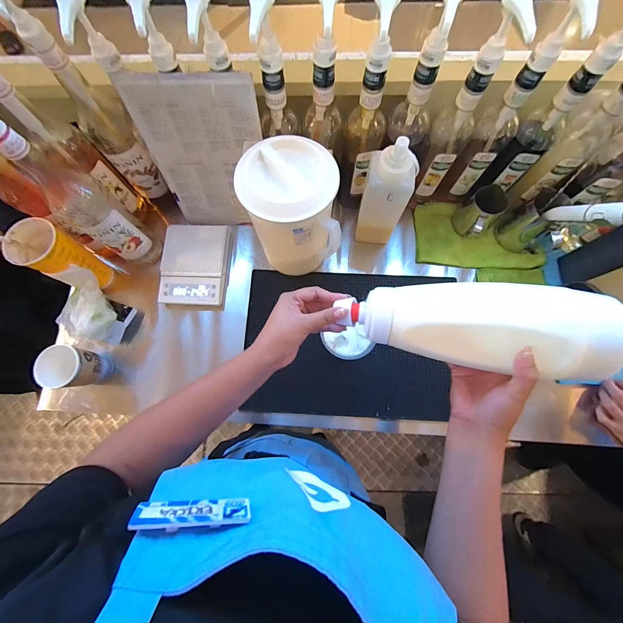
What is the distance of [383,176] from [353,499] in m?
0.448

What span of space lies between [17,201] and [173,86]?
1.038 feet

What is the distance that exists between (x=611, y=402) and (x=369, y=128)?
658mm

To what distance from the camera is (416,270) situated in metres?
1.004

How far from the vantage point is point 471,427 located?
0.334m

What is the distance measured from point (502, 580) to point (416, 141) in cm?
62.9

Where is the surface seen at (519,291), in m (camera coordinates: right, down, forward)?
(0.225, -0.021, 0.310)

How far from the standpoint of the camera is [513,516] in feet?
3.886

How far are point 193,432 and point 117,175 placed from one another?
547 millimetres

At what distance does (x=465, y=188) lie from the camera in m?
0.593

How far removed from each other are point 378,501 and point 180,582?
127.4cm

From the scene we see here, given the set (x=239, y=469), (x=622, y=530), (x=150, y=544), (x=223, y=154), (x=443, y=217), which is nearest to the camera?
(x=150, y=544)

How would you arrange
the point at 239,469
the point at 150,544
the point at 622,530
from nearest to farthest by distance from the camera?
the point at 150,544, the point at 239,469, the point at 622,530

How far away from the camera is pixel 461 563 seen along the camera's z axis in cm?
31.0

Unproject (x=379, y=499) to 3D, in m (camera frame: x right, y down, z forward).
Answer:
(0.286, 0.791, 1.201)

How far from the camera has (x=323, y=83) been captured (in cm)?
42.3

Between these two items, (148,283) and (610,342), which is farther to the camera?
(148,283)

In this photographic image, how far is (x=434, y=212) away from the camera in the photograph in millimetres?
646

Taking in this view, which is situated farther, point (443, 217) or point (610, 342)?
point (443, 217)

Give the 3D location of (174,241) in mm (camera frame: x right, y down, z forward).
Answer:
(-298, -152, 624)

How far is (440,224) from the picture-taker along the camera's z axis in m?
0.646

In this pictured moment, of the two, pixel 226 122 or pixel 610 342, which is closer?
pixel 610 342

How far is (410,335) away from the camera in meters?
0.326
